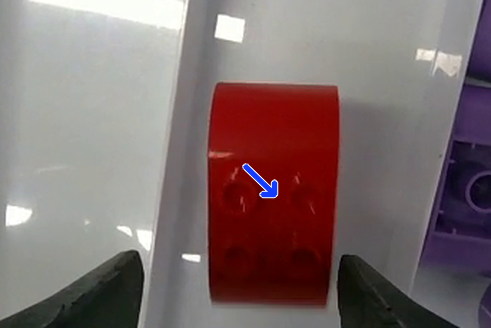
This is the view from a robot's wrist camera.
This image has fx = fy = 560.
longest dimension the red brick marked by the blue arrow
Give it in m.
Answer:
My estimate is 0.059 m.
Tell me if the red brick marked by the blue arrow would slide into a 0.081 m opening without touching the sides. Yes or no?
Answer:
Yes.
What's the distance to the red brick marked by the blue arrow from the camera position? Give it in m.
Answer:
Roughly 0.141 m.
